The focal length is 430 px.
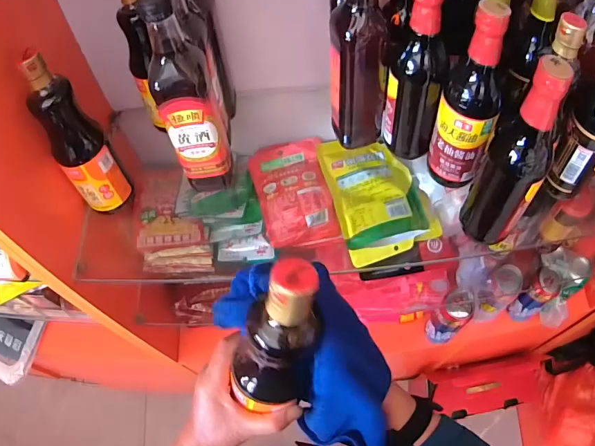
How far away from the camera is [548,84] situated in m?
0.27

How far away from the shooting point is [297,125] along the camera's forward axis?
0.71m

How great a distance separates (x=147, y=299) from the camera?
2.267ft

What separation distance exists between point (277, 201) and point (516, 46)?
41.6 centimetres

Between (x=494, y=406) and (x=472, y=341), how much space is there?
0.842 feet

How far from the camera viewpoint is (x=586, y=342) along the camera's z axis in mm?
987

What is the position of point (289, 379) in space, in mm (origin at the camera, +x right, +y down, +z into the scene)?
(-5, 126, 325)

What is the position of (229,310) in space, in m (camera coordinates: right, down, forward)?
(-0.054, 0.072, 0.339)

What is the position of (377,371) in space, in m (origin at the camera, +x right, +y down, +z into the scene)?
(0.064, 0.120, 0.323)

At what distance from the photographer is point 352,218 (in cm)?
64.3

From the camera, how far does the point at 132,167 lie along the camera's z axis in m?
0.66

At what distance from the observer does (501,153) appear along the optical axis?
35.8 cm

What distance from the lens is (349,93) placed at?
1.546 ft

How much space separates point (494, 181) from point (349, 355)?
0.717ft

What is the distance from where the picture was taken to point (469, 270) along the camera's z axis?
738mm
